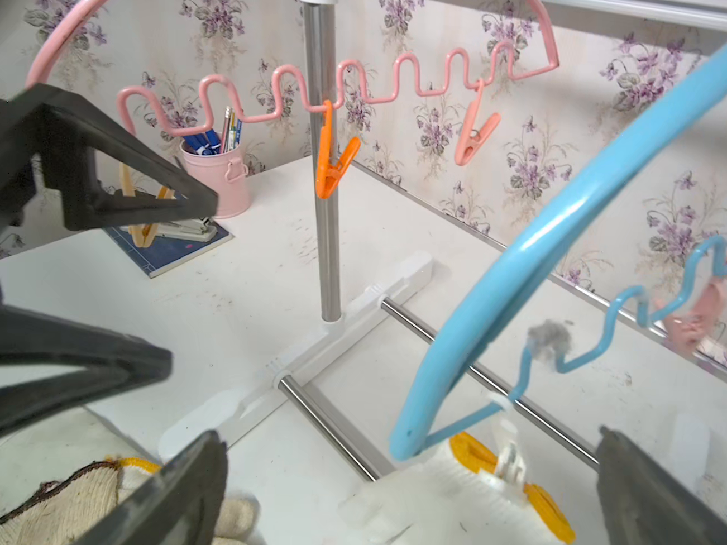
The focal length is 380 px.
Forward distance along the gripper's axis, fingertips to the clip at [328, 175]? Roughly 0.254 m.
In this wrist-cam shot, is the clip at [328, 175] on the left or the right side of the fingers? Left.
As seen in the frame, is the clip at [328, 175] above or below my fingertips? Above.
